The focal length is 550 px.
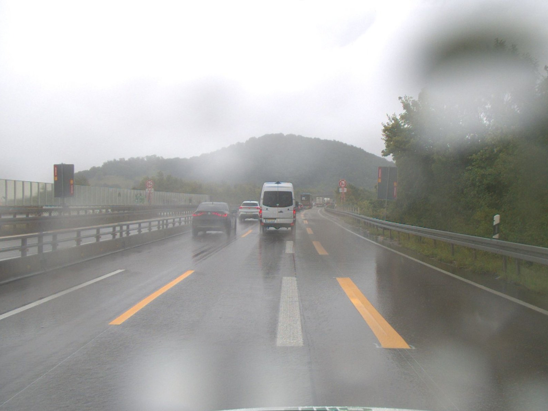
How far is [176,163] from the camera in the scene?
53.0 metres

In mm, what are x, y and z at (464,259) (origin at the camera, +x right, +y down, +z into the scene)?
(5012, 1352, 14363)

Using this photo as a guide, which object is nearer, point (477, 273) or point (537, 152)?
point (477, 273)

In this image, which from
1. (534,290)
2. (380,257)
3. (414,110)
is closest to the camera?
(534,290)

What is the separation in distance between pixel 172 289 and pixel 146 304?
159 cm

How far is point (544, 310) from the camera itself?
8.29 meters

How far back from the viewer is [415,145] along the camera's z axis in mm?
32957

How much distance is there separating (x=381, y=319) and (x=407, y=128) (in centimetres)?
2793

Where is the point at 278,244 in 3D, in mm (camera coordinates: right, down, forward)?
(257, 1911, 28839)

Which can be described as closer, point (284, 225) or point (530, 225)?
point (530, 225)

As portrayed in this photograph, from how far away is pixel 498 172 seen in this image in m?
23.6

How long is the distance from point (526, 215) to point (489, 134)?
9784 mm

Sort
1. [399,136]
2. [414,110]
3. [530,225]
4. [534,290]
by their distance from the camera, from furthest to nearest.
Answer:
[414,110] → [399,136] → [530,225] → [534,290]

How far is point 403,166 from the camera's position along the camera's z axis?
38642mm

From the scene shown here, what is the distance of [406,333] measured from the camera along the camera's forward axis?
6.88 metres

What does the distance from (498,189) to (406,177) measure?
43.7 feet

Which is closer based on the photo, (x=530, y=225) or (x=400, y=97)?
(x=530, y=225)

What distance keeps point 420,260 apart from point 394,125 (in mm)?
19505

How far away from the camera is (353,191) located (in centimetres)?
5367

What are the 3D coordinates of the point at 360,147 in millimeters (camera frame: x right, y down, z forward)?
(8417, -5334, 53416)

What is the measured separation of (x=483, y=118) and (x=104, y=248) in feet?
80.9

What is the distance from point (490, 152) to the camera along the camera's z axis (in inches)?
1090

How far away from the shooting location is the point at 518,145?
20376 millimetres
